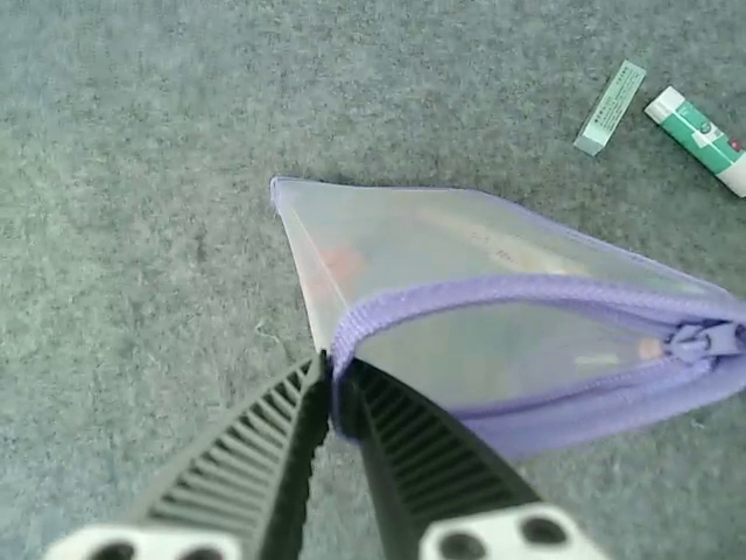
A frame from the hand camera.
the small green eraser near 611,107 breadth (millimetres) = 18
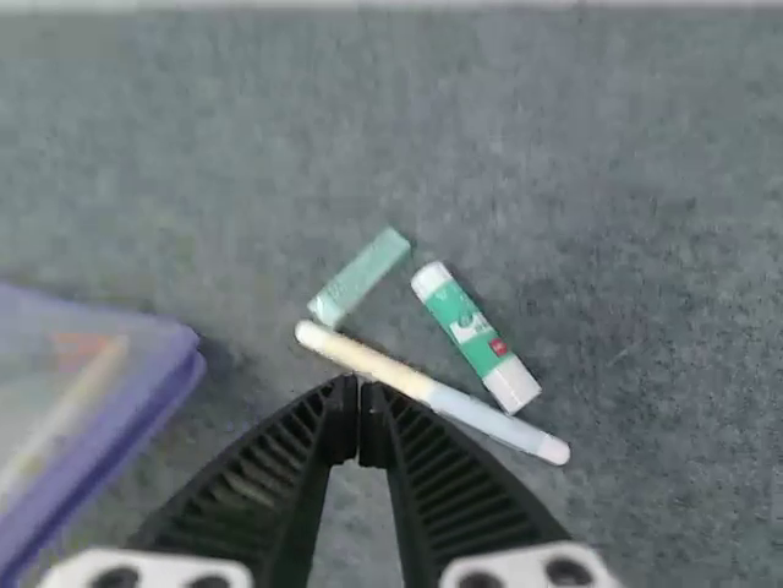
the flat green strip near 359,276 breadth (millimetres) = 19
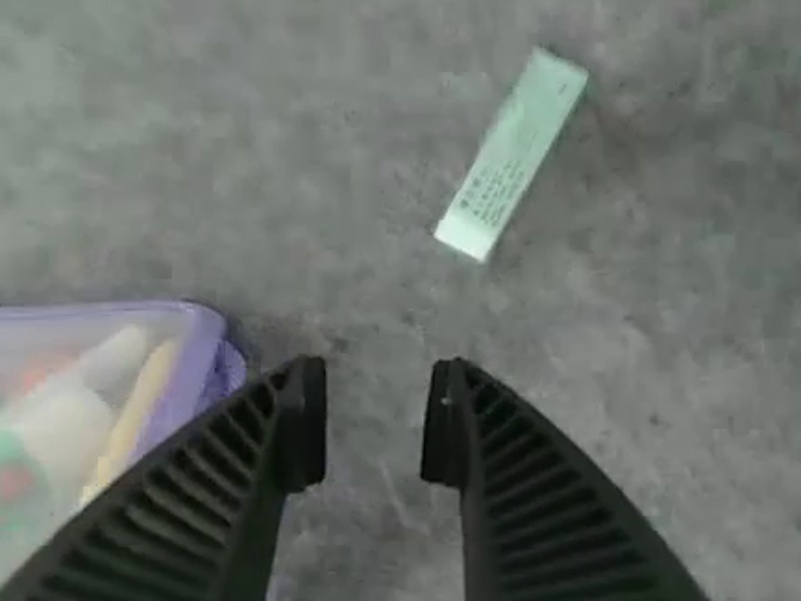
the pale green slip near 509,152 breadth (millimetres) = 19
